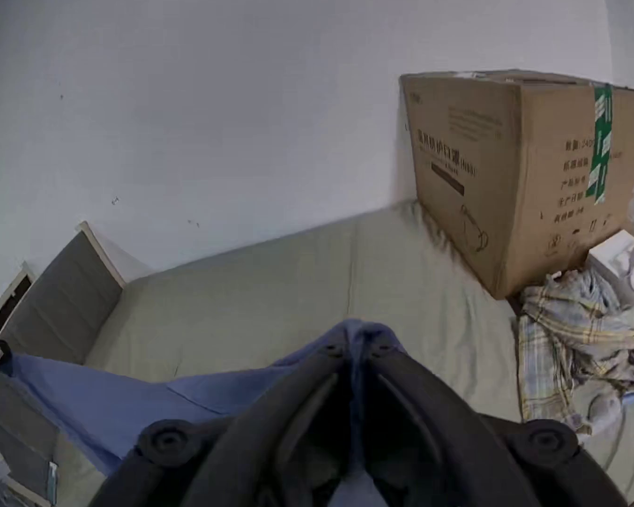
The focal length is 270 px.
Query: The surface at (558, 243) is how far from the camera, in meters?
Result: 0.452 m, roughly.
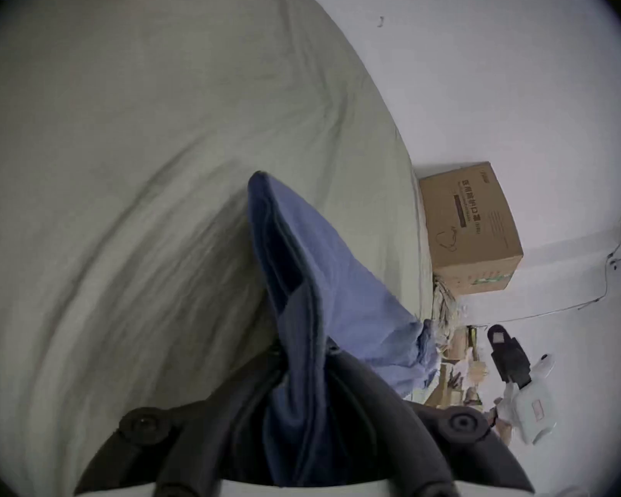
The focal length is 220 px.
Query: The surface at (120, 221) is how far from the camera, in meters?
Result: 0.058 m, roughly.
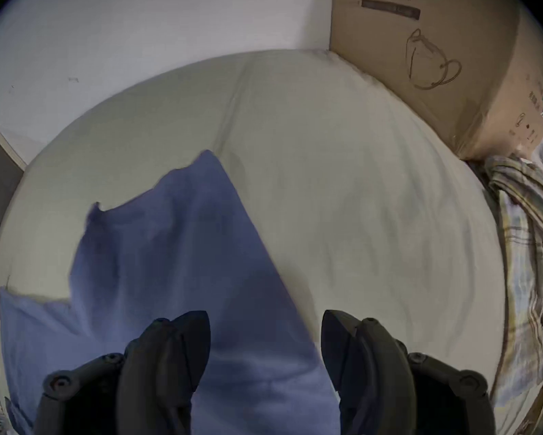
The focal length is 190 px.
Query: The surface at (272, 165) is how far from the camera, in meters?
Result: 0.187 m, roughly.
